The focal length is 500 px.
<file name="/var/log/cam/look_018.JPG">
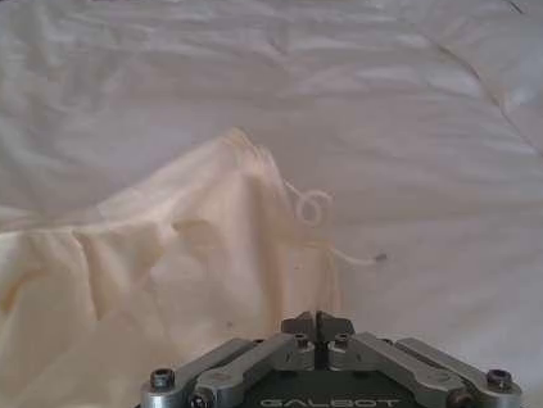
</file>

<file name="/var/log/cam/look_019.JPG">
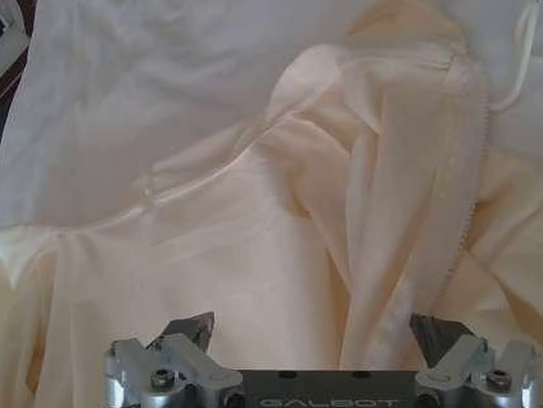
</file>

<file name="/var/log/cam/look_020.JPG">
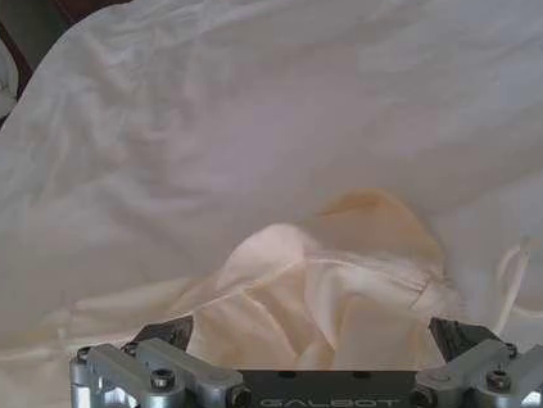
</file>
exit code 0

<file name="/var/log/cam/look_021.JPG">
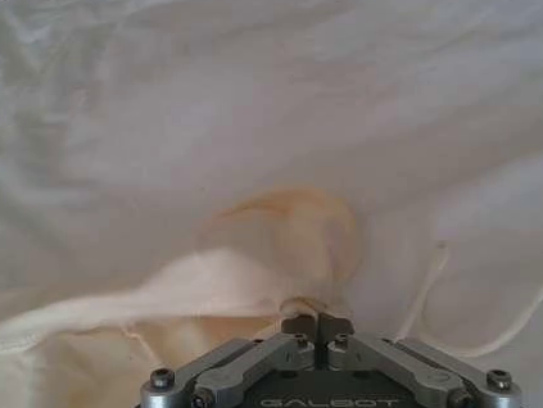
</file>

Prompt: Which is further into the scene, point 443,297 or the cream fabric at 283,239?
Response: the cream fabric at 283,239

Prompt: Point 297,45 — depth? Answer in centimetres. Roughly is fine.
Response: 44cm

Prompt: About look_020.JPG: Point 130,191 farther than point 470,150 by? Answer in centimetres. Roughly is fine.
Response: 19cm

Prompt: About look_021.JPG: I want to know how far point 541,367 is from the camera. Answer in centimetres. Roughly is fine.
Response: 17cm

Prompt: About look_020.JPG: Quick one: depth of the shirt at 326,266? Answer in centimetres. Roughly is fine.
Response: 28cm

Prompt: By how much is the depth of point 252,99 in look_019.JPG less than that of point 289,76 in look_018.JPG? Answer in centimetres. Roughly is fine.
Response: 31cm

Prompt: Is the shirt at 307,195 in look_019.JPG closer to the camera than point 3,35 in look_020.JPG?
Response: yes

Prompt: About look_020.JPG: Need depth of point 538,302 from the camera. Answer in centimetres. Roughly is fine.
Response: 24cm

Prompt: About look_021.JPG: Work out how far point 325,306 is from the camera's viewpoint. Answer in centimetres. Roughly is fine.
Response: 21cm

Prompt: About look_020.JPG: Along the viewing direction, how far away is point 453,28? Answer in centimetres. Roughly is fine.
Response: 45cm

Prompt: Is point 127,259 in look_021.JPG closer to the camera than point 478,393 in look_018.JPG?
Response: no

